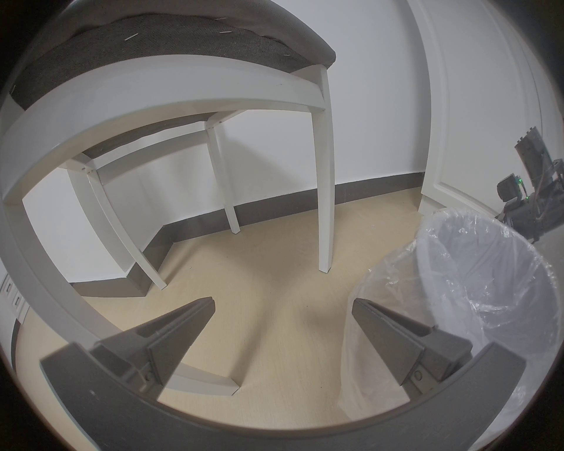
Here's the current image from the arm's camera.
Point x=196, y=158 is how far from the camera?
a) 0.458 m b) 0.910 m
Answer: a
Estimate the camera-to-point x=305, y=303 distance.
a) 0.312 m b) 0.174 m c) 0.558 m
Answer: a
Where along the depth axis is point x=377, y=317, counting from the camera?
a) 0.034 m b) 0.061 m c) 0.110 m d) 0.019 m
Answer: b
